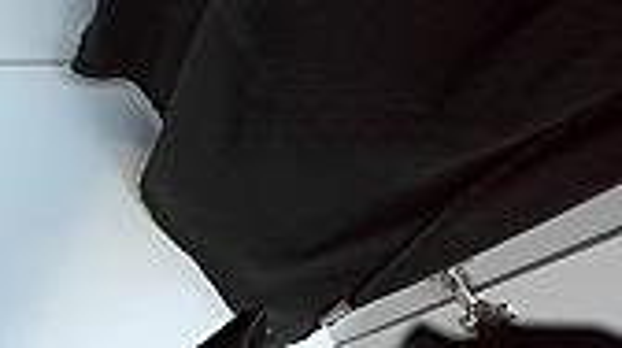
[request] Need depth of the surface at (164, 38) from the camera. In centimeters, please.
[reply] 33.9 centimeters
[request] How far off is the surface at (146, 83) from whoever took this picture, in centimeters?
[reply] 38.4 centimeters
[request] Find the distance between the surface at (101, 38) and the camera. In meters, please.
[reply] 0.331 meters
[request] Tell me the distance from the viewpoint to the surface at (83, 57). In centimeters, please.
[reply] 34.2 centimeters
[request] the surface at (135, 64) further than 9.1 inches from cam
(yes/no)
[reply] Yes
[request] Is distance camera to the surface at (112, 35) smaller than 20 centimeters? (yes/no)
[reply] No
